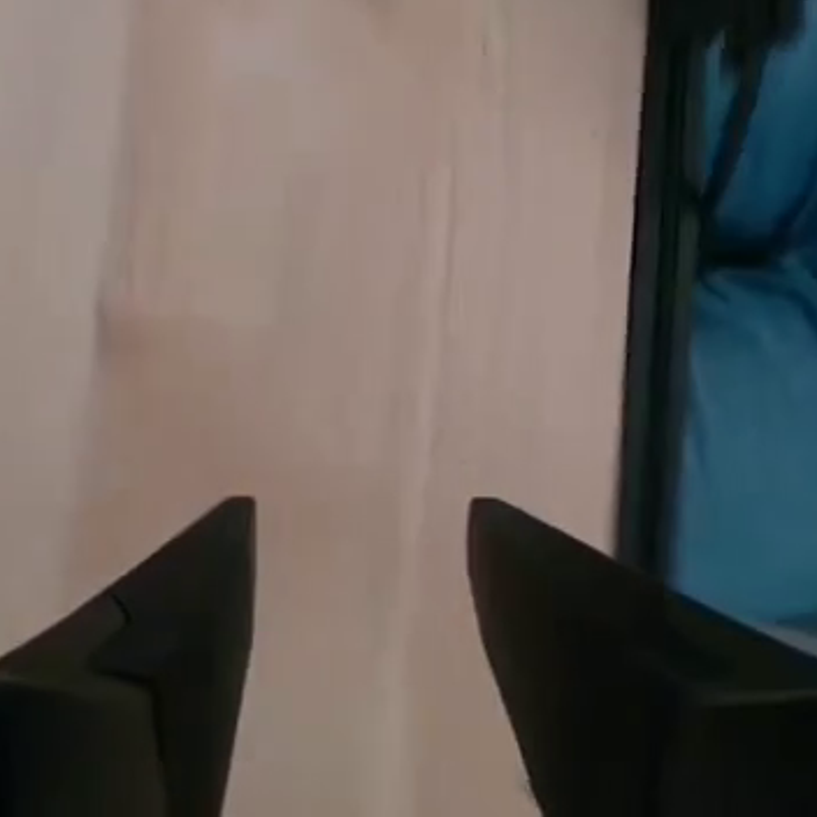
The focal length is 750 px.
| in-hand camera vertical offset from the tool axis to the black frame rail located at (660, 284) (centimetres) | 1.4 up |
